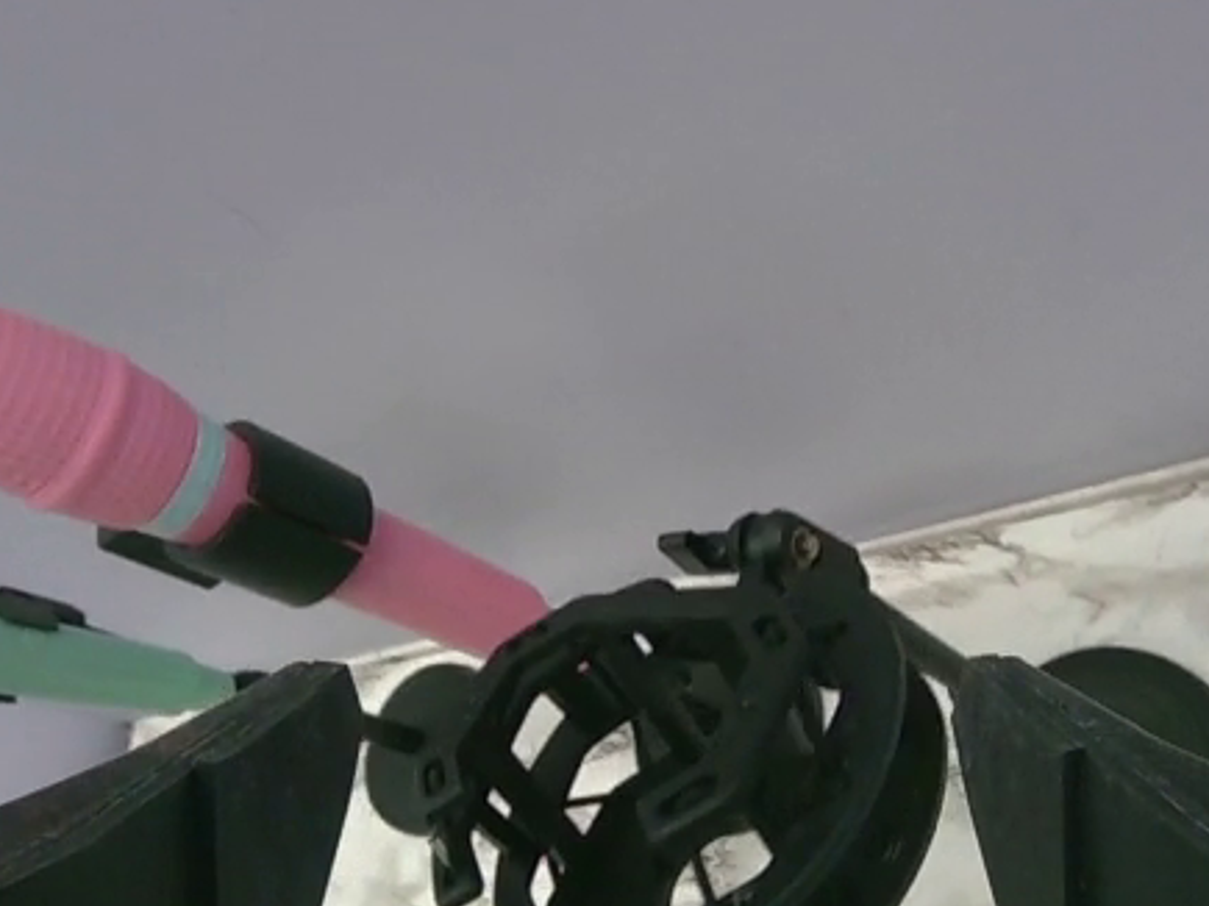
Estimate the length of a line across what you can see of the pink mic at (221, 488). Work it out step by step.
True size ≈ 4.3 cm
Edge pixels: (186, 564), (251, 426)
Size in pixels = √((251 − 186)² + (564 − 426)²) = 153 px
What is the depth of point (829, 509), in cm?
56.3
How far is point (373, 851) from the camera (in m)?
0.698
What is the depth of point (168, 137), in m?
0.349
